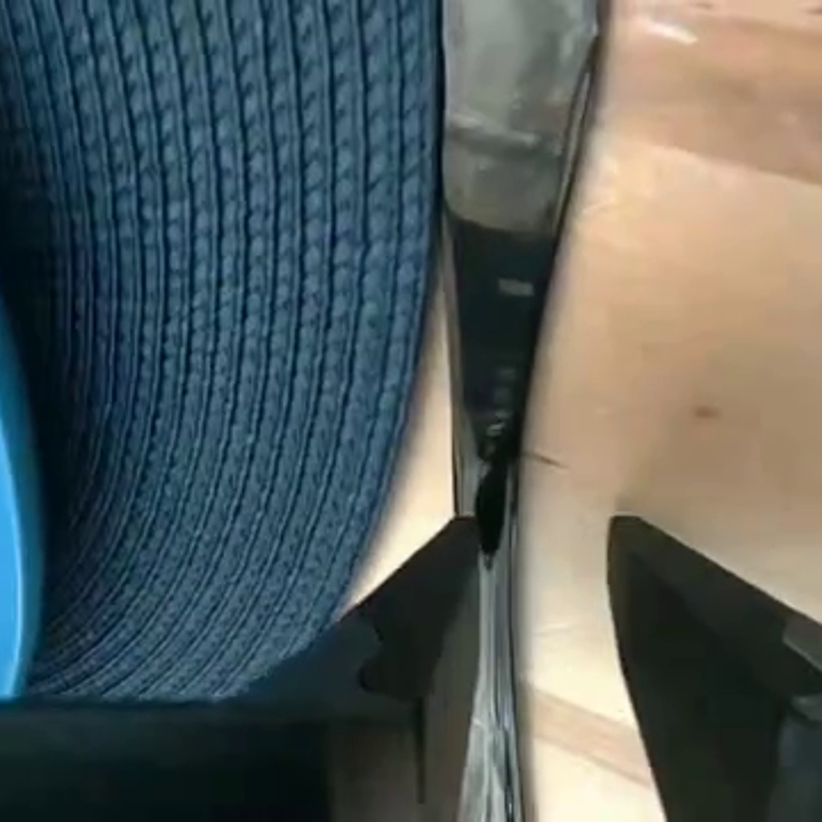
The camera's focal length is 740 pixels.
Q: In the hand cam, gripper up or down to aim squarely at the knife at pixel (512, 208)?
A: Up
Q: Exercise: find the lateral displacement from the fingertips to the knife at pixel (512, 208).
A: Left by 0.5cm
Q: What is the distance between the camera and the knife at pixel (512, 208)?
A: 9.6cm
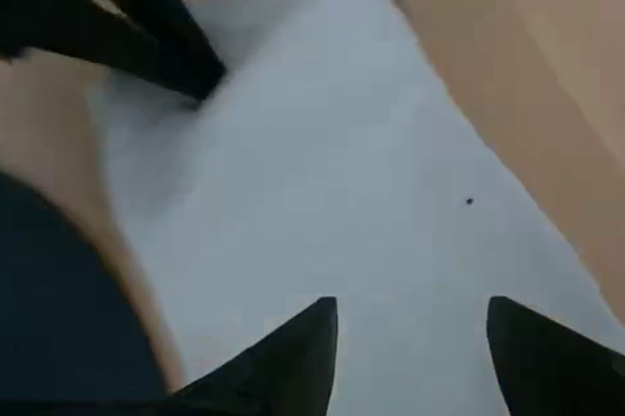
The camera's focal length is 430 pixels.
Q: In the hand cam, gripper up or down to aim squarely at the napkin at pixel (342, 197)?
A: Up
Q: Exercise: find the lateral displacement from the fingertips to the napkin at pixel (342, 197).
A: Left by 2.2cm
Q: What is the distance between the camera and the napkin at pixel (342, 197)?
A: 17.2cm
